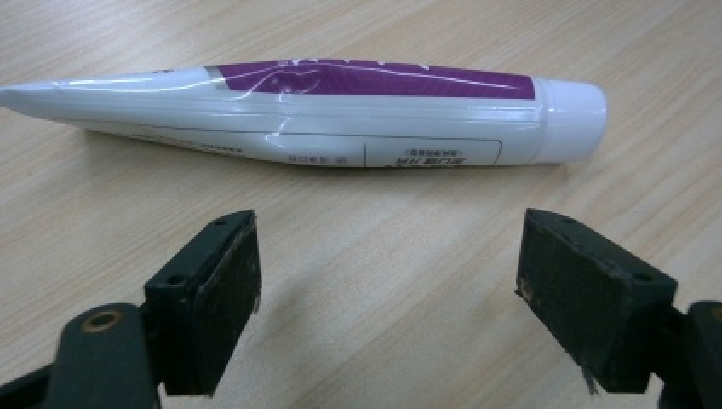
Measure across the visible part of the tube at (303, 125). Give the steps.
Real size ~ 3.5 cm
Edges: (303, 60), (303, 164)
Size in the image = 164 - 60 = 104 px
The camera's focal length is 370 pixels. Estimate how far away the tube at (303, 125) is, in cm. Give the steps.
Distance = focal length * real size / size in the image = 370 * 3.5 / 104 = 12.5 cm
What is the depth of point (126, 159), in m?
0.146
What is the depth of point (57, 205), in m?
0.137
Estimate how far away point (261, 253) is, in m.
0.126
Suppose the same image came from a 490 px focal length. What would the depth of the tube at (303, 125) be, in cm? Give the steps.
Distance = focal length * real size / size in the image = 490 * 3.5 / 104 = 16.5 cm
